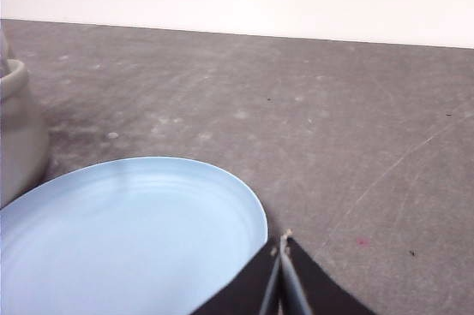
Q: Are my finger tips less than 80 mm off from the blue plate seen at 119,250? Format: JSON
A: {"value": false}
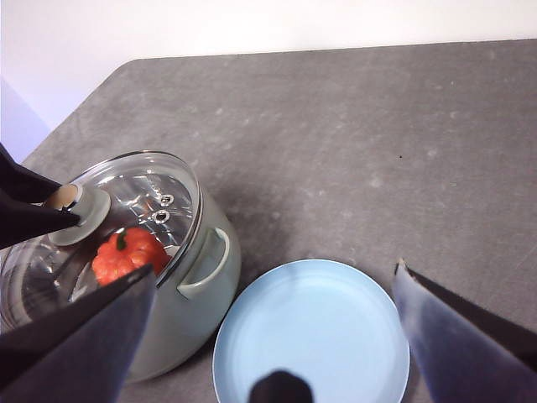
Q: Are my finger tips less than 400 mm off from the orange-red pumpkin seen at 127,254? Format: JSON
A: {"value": true}
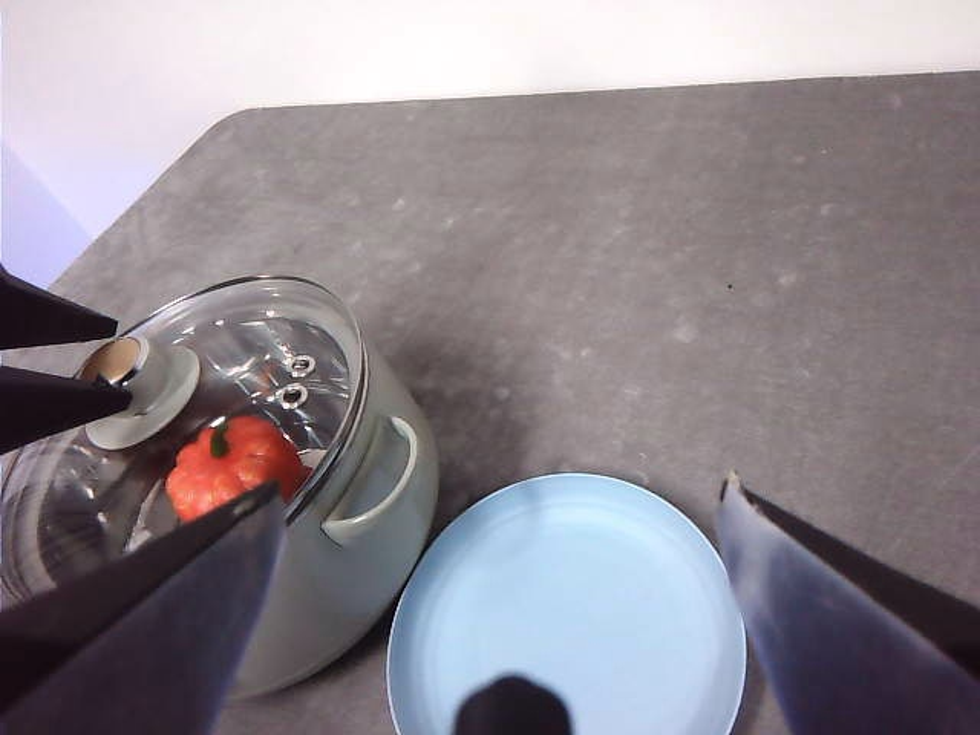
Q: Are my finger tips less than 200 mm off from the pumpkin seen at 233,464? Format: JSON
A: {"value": false}
